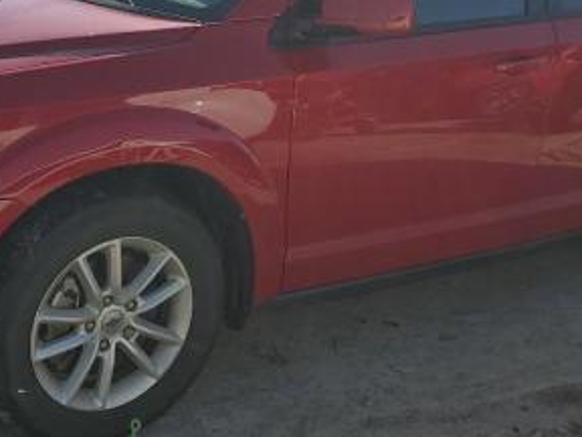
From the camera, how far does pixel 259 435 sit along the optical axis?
327 cm

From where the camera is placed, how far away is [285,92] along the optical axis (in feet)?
10.3

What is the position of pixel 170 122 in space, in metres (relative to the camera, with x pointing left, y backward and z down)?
(0.34, -2.92, -0.27)

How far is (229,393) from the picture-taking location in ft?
11.5

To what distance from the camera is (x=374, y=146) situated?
11.2 ft

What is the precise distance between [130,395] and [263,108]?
95 centimetres

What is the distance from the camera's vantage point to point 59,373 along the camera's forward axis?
9.96 feet

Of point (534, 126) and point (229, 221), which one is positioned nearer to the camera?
point (229, 221)

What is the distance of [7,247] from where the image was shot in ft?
9.07

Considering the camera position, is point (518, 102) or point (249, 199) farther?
point (518, 102)

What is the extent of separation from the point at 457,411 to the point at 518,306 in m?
1.07

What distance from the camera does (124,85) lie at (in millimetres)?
2844

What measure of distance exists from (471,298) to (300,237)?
140 centimetres

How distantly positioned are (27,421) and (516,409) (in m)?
1.64

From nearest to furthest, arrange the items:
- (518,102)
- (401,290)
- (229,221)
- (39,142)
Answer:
1. (39,142)
2. (229,221)
3. (518,102)
4. (401,290)

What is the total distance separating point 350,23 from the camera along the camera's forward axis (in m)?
3.12

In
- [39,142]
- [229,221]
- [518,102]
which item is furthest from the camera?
[518,102]

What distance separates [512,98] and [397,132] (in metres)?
0.57

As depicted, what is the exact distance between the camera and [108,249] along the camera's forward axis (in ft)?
9.65

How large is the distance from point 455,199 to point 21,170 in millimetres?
1695

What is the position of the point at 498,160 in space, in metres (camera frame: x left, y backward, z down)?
(-0.76, -3.83, -0.21)

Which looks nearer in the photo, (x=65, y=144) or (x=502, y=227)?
(x=65, y=144)

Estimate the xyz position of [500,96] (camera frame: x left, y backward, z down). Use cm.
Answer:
(-75, -373, -44)
